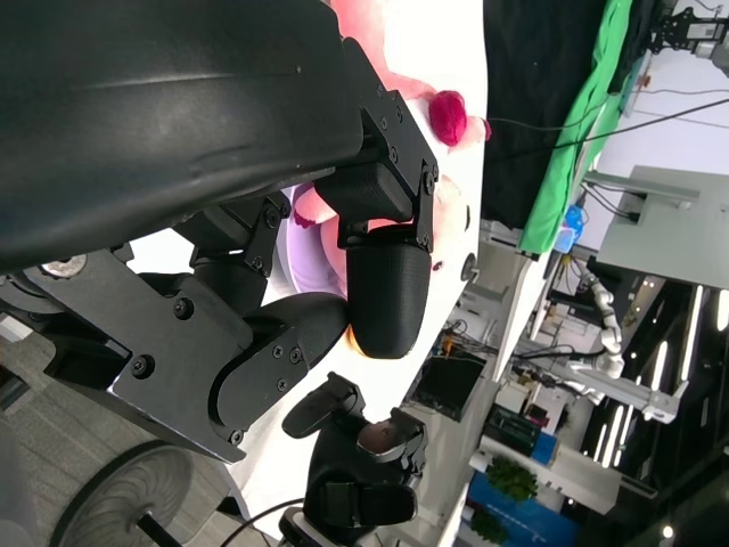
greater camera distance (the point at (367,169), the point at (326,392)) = the point at (326,392)
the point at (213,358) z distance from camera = 0.09 m
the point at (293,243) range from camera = 0.34 m
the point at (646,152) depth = 2.02 m
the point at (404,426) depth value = 0.33 m
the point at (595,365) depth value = 2.44 m
